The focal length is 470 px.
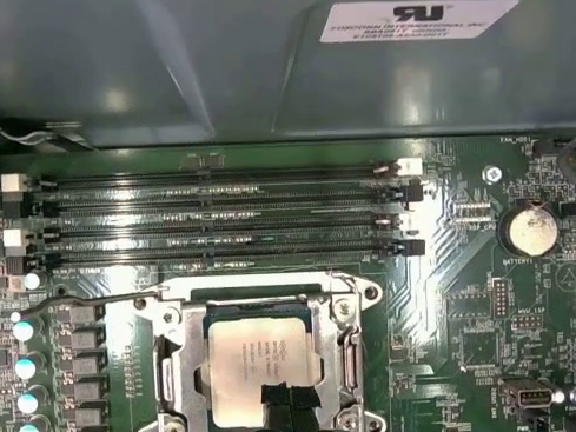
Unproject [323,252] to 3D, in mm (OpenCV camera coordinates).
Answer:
(14, 15, 194)

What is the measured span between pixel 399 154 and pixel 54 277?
0.15 meters

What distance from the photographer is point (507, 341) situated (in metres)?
0.20

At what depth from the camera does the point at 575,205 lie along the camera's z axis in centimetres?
20.0

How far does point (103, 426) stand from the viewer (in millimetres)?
186

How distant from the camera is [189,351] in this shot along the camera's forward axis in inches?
7.12

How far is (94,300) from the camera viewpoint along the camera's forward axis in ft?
0.61

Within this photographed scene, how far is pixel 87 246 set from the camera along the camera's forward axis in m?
0.19

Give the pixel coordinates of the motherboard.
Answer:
(451, 314)

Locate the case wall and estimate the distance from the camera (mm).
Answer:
(178, 57), 98 mm

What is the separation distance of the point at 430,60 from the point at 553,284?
0.466ft

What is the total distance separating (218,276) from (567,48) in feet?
0.45

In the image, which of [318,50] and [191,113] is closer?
[318,50]

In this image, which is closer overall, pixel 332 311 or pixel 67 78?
pixel 67 78

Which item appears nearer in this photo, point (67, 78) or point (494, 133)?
point (67, 78)

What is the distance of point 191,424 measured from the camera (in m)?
0.18

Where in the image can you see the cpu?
(258, 353)

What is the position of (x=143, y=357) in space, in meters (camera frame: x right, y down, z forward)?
(-0.060, 0.059, 0.189)

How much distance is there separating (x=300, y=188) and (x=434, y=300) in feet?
0.24

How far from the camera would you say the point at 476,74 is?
0.12 m
